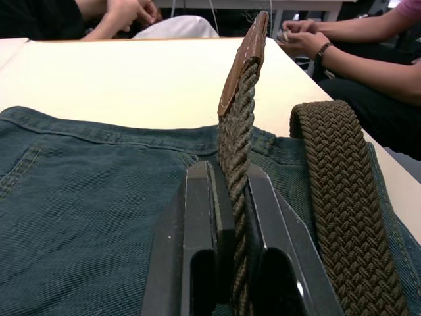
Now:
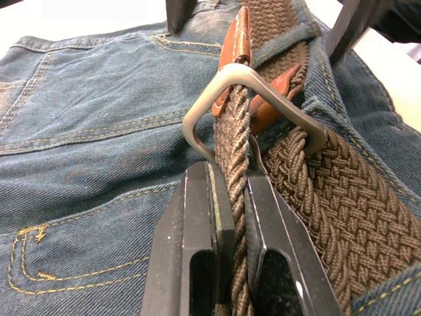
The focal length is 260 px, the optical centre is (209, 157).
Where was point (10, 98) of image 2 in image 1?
out of view
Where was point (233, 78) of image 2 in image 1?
moved
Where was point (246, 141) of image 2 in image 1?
moved
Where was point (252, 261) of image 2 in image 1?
on the gripper
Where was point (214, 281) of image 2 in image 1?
on the gripper
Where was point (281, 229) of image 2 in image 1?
on the gripper
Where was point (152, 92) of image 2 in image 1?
hidden
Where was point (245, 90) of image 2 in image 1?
moved
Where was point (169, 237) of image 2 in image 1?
on the gripper
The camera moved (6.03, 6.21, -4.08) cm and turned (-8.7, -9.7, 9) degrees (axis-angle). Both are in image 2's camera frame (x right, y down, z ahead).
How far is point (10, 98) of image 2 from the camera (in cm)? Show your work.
In image 1: out of view, so can't triangulate
Depth by eye ~ 23.4 cm
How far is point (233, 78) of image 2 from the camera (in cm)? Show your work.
In image 1: it moved, so can't triangulate
Depth by eye ~ 8.1 cm
